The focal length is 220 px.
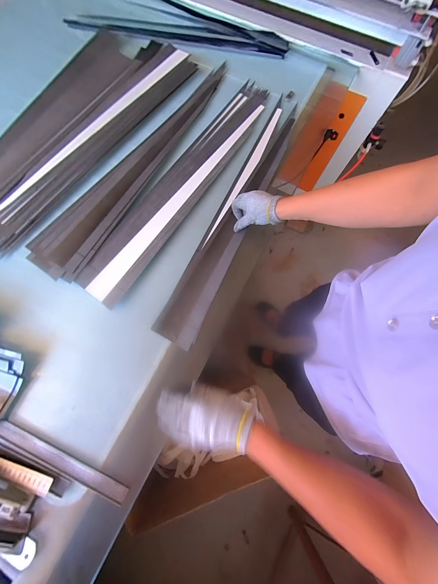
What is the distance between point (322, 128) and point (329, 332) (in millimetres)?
999

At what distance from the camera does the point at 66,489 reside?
16.43 inches

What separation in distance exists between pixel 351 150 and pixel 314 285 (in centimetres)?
73.0

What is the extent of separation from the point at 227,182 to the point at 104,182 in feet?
1.091

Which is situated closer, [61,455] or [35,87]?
[61,455]

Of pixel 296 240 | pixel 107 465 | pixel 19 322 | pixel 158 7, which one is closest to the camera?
pixel 107 465

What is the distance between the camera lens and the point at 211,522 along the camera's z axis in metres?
1.036

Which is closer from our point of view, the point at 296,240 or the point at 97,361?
the point at 97,361

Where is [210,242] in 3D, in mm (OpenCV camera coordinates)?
(-22, -123, 551)

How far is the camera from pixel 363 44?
0.748m

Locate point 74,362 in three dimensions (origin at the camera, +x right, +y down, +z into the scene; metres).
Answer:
(-0.317, 0.155, 0.484)

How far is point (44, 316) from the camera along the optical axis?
513 millimetres

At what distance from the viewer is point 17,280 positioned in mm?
524

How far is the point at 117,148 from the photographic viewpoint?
63.9cm

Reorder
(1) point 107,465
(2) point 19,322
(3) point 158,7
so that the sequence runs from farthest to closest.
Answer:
(3) point 158,7 → (2) point 19,322 → (1) point 107,465

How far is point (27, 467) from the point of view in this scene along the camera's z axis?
41.5 centimetres

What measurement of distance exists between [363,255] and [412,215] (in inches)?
44.63

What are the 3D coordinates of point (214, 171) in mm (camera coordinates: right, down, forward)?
(-12, -328, 602)

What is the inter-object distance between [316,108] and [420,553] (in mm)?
1219

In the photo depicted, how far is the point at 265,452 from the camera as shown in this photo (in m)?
0.343

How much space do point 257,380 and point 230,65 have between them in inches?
53.44

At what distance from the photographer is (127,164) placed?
24.02 inches

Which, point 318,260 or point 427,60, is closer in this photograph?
point 427,60
